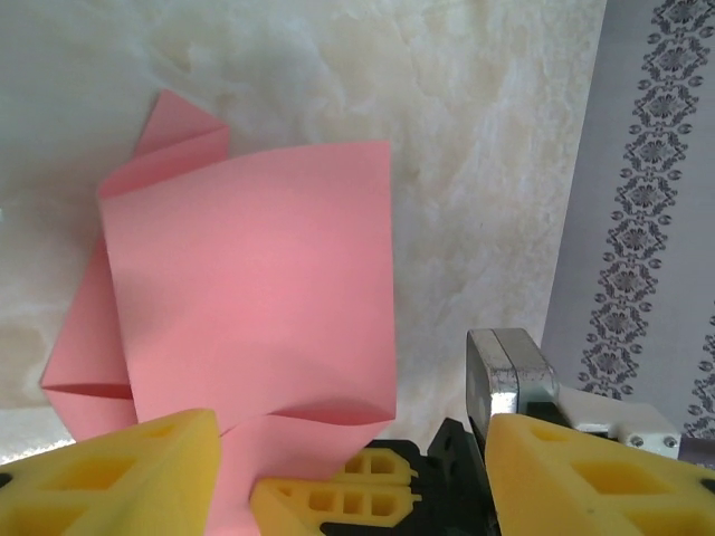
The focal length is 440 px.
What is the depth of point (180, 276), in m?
0.121
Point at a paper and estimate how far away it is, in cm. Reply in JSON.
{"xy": [235, 296], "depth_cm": 12.8}
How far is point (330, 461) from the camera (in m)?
0.158
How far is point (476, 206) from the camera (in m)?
0.339
